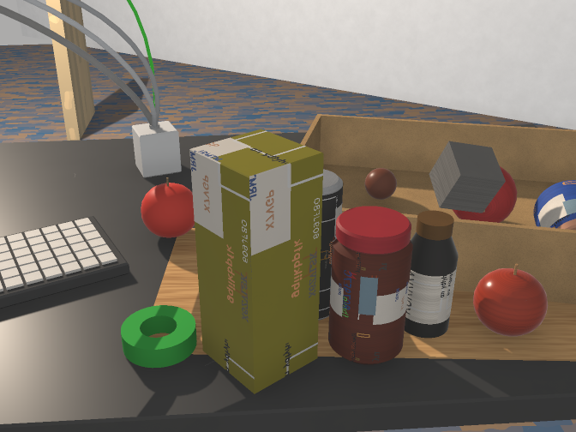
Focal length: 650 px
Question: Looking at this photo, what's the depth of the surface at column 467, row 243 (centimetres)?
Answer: 62.9

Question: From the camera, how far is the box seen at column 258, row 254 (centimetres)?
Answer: 46.3

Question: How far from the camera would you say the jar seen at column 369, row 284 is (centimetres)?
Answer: 50.8

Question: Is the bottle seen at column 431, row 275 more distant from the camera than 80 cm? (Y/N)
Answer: N.

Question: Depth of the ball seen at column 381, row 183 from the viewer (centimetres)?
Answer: 81.1

